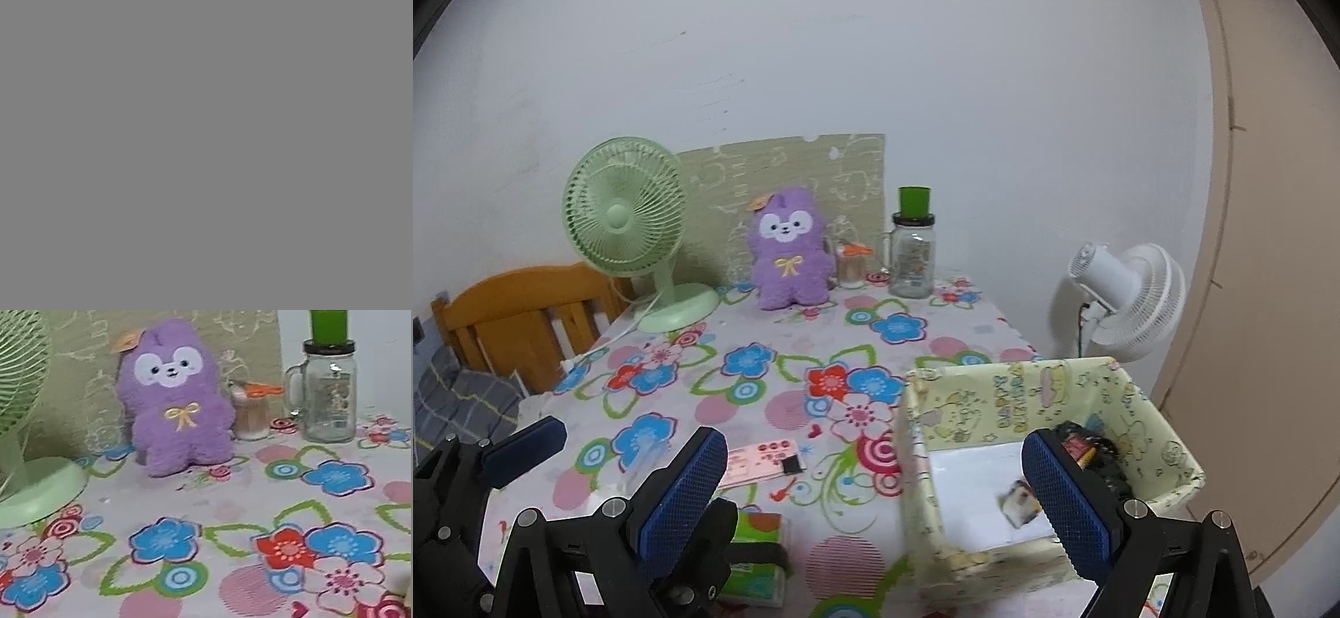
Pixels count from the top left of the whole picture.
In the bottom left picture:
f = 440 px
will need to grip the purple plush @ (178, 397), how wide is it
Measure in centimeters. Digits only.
13.1
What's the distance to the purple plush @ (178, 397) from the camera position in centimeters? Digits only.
53.5
